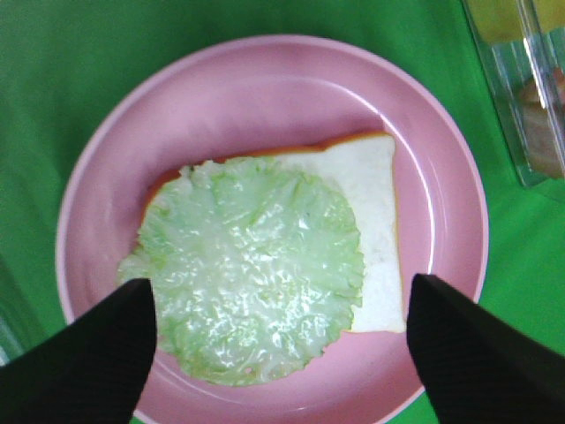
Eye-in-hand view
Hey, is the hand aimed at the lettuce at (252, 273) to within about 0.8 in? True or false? false
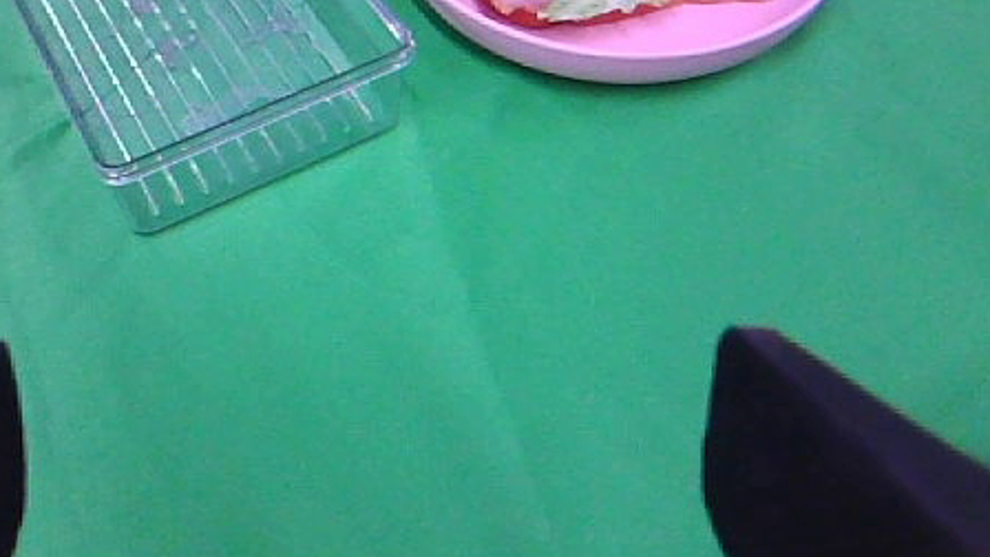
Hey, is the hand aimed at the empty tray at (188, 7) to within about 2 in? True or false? false
